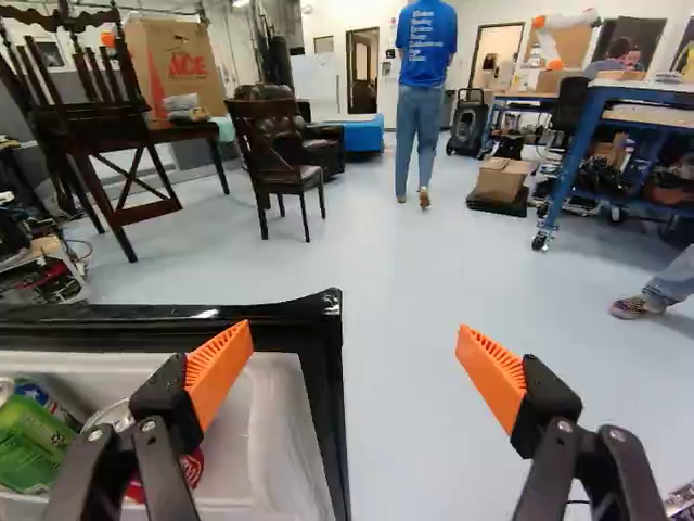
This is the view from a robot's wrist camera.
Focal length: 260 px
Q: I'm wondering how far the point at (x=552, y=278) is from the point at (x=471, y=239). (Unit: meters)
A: 0.59 m
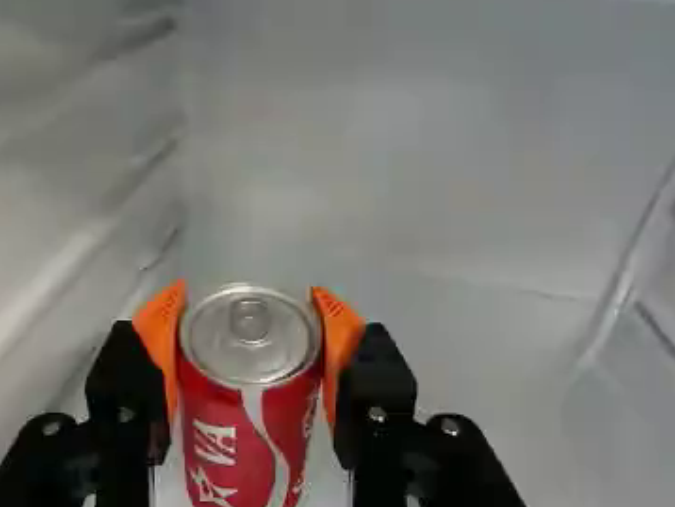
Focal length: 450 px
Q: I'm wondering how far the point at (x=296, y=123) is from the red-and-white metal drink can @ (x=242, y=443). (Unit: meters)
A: 0.26 m
